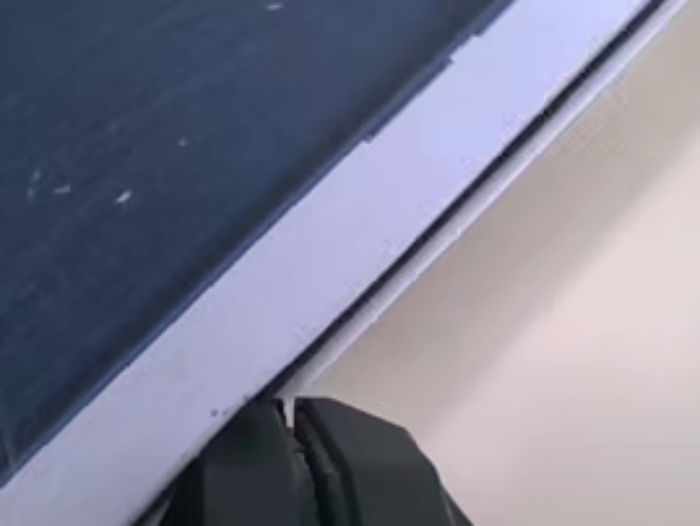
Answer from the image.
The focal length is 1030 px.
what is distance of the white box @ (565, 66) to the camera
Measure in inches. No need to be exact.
4 inches
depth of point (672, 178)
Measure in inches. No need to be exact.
7 inches
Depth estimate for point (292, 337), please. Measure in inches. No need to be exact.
3 inches
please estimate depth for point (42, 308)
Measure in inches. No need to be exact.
3 inches
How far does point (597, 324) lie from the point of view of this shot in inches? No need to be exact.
6 inches
